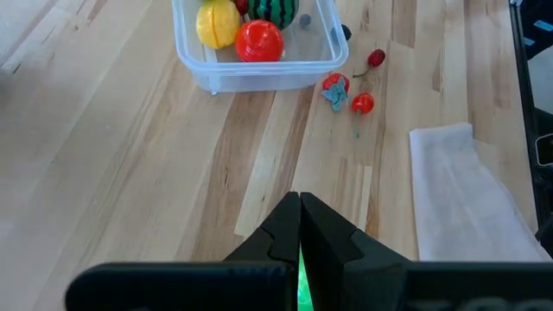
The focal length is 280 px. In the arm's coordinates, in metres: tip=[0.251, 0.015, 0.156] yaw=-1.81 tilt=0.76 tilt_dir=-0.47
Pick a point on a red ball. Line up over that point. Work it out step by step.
Red ball: at (260, 40)
Going straight down, the gripper lands at: (253, 245)
Offset right in the image ≈ -0.003 m
Offset up in the image ≈ 0.208 m
Image right, in the arm's axes = (cos(yaw), sin(yaw)) = (cos(-1.81), sin(-1.81)) = (-0.237, -0.972)
Image up, in the arm's axes = (-sin(yaw), cos(yaw)) = (0.972, -0.237)
Move = offset right · image right + offset up · image up = -0.003 · (-0.237, -0.972) + 0.208 · (0.972, -0.237) = (0.203, -0.046) m
Goal = tip + move = (0.251, 0.015) + (0.203, -0.046) = (0.454, -0.031) m
Distance to move = √(0.203² + (-0.046)²) = 0.208 m
Lined up before the move (within 0.02 m)? 0.208 ≥ 0.02, so no
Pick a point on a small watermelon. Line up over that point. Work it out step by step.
Small watermelon: at (282, 13)
Going straight down, the gripper lands at: (253, 245)
Offset right in the image ≈ 0.021 m
Offset up in the image ≈ 0.250 m
Image right, in the arm's axes = (cos(yaw), sin(yaw)) = (cos(-1.81), sin(-1.81)) = (-0.237, -0.972)
Image up, in the arm's axes = (-sin(yaw), cos(yaw)) = (0.972, -0.237)
Move = offset right · image right + offset up · image up = 0.021 · (-0.237, -0.972) + 0.250 · (0.972, -0.237) = (0.238, -0.080) m
Goal = tip + move = (0.251, 0.015) + (0.238, -0.080) = (0.489, -0.065) m
Distance to move = √(0.238² + (-0.080)²) = 0.251 m
Lined up before the move (within 0.02 m)? 0.251 ≥ 0.02, so no
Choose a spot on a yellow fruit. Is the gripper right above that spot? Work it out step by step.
Yellow fruit: at (218, 18)
Going straight down, the gripper lands at: (253, 245)
Offset right in the image ≈ -0.051 m
Offset up in the image ≈ 0.233 m
Image right, in the arm's axes = (cos(yaw), sin(yaw)) = (cos(-1.81), sin(-1.81)) = (-0.237, -0.972)
Image up, in the arm's axes = (-sin(yaw), cos(yaw)) = (0.972, -0.237)
Move = offset right · image right + offset up · image up = -0.051 · (-0.237, -0.972) + 0.233 · (0.972, -0.237) = (0.239, -0.006) m
Goal = tip + move = (0.251, 0.015) + (0.239, -0.006) = (0.490, 0.009) m
Distance to move = √(0.239² + (-0.006)²) = 0.239 m
Lined up (within 0.02 m)? 0.239 ≥ 0.02, so no
